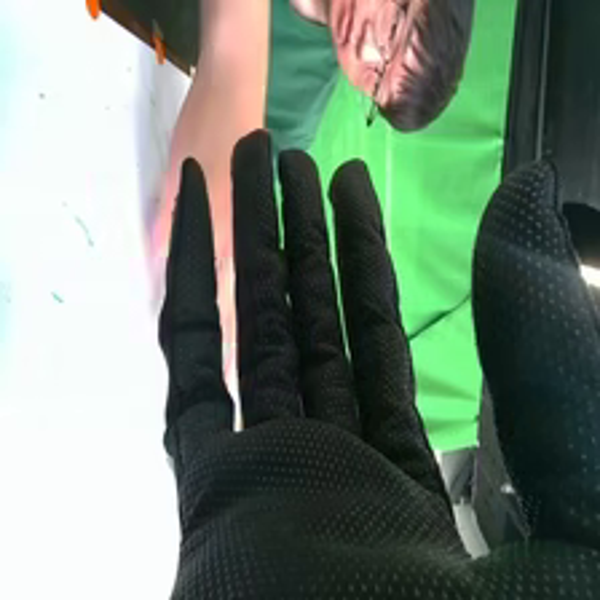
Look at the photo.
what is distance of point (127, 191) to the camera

The distance between the lens and point (127, 191) is 19.9 centimeters.

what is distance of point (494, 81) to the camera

The distance between the lens and point (494, 81) is 129.1 centimeters.

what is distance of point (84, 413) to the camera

The distance between the lens and point (84, 413) is 16.0 centimeters.

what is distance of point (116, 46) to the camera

The distance between the lens and point (116, 46) is 19.9 centimeters.

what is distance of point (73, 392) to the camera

The distance between the lens and point (73, 392) is 15.4 centimeters.

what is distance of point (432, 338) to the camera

The distance between the lens and point (432, 338) is 136.8 centimeters.

